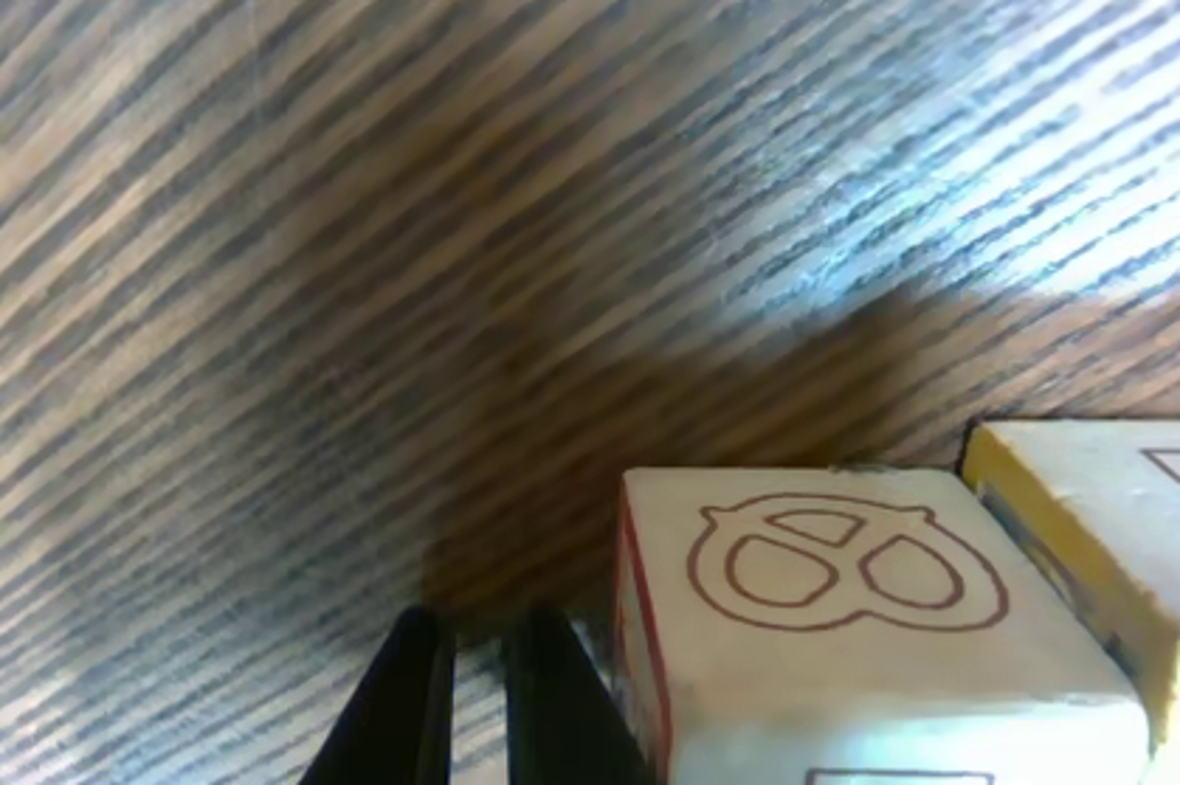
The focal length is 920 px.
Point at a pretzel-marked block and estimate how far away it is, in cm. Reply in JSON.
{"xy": [871, 687], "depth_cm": 5.9}
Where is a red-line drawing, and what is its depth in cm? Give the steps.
Position in the image: (835, 527)
Endpoints: (688, 559), (989, 564)
Size in the image = sqrt((989 - 688)^2 + (564 - 559)^2) = 301 px
Real size ≈ 2.3 cm
Depth = focal length * real size / size in the image = 920 * 2.3 / 301 = 7.0 cm
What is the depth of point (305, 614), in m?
0.097
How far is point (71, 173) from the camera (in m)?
0.080
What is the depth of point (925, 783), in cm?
5.9
